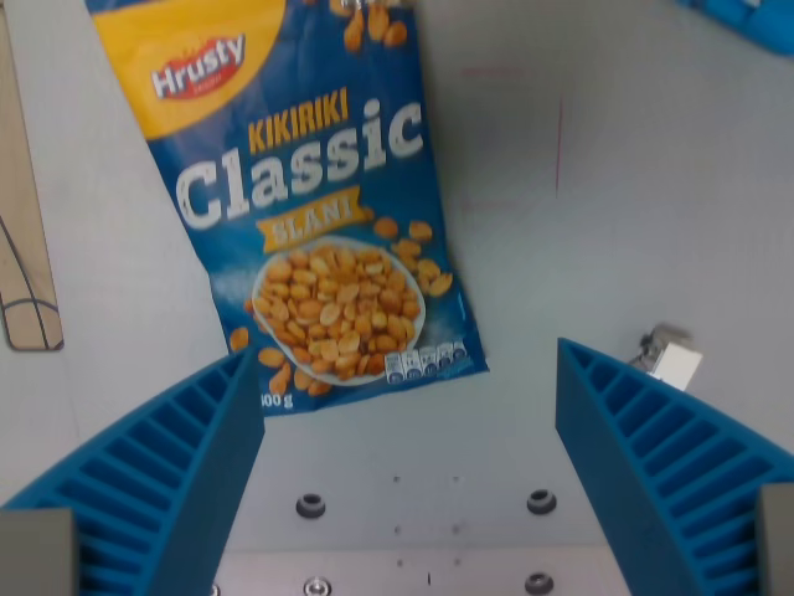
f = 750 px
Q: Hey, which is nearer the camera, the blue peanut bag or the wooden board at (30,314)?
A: The blue peanut bag
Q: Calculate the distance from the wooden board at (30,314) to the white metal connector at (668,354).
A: About 13.5 in
